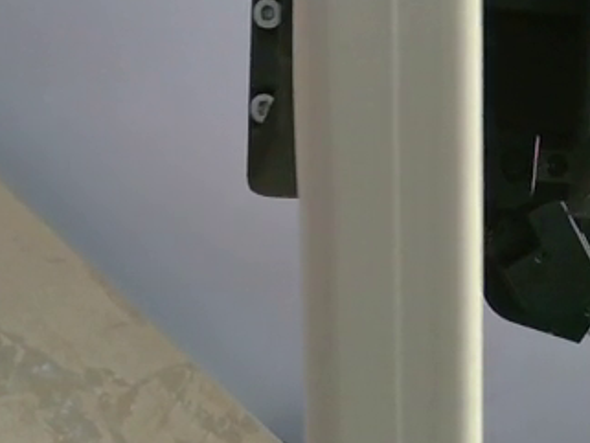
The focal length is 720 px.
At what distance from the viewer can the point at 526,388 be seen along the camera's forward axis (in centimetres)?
74.2

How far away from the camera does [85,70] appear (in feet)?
2.459

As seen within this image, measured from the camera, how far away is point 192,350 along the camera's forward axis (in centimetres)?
78.5

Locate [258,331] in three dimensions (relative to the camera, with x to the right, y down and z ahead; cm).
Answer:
(-3.8, 11.9, 77.1)

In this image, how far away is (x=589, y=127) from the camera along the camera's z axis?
161mm

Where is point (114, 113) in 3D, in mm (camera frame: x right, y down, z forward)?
(-176, -105, 752)

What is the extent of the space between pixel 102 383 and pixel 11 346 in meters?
0.077

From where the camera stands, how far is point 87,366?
597mm

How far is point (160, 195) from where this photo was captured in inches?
29.89

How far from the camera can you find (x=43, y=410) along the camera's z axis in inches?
20.72

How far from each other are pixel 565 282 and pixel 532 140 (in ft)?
0.345

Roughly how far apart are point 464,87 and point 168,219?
730 mm

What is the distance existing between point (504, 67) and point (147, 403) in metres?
0.504

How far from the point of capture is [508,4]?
174 mm

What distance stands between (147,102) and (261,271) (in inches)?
7.91

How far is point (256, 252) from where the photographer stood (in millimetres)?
755

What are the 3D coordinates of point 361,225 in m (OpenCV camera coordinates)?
(0.004, 0.000, 0.046)
